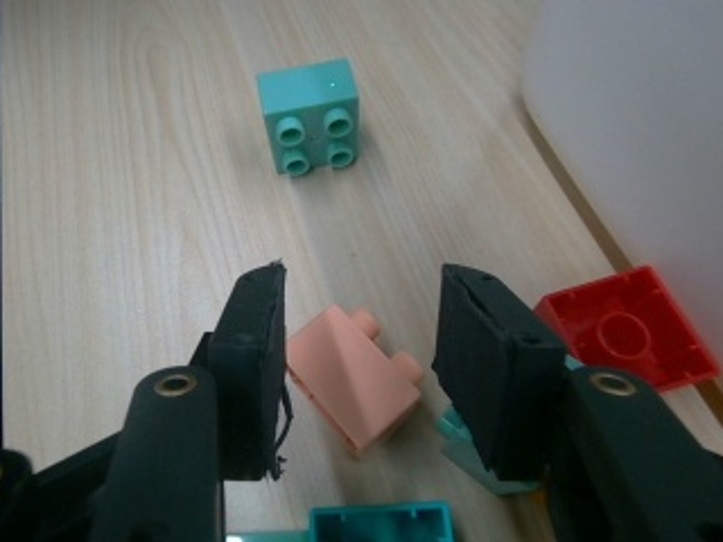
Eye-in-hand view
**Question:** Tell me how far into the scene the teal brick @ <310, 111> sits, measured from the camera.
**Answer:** 0.158 metres.

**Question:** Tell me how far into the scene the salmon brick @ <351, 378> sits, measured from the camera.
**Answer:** 0.118 metres.

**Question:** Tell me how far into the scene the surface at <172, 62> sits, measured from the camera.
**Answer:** 0.210 metres.

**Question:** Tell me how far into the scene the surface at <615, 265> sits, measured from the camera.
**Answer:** 0.165 metres.

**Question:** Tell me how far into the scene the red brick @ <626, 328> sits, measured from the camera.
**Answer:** 0.135 metres.

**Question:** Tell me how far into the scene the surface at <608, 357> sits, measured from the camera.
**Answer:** 0.131 metres.

